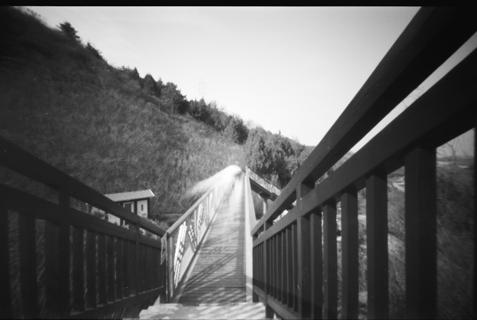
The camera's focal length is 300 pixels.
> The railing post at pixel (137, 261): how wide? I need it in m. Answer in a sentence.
The width of the railing post at pixel (137, 261) is 0.08 m.
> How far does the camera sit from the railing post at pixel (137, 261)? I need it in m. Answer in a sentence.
The railing post at pixel (137, 261) sits 3.97 m from the camera.
